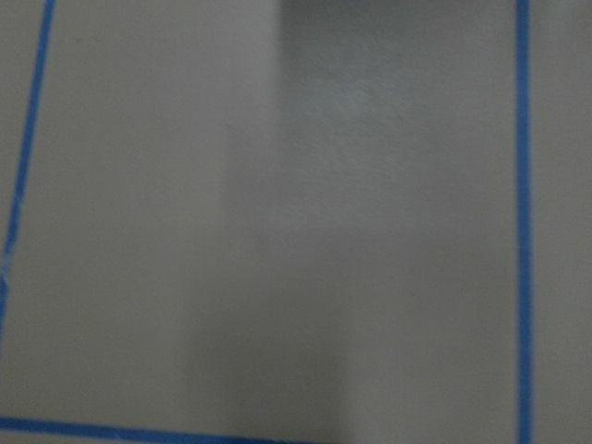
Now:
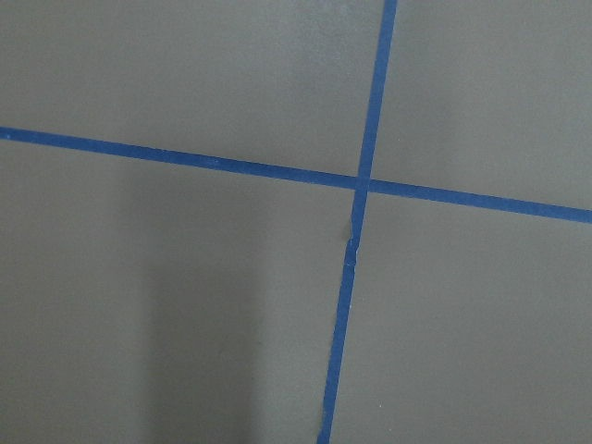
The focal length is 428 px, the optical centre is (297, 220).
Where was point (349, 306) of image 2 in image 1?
out of view
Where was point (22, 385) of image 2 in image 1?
out of view
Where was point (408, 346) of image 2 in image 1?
out of view
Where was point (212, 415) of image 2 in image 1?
out of view
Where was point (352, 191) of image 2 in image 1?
out of view
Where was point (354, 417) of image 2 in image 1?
out of view
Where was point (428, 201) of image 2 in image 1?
out of view
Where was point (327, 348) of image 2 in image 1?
out of view
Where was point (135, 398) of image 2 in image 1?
out of view
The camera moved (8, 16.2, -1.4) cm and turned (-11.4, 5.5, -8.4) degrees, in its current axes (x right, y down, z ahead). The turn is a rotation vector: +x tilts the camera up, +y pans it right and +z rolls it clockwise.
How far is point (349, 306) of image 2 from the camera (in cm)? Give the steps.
Same point in image 1: out of view, so can't triangulate
Estimated depth ≈ 34.3 cm
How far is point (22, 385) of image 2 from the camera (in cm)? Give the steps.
Same point in image 1: out of view, so can't triangulate
Estimated depth ≈ 35.2 cm
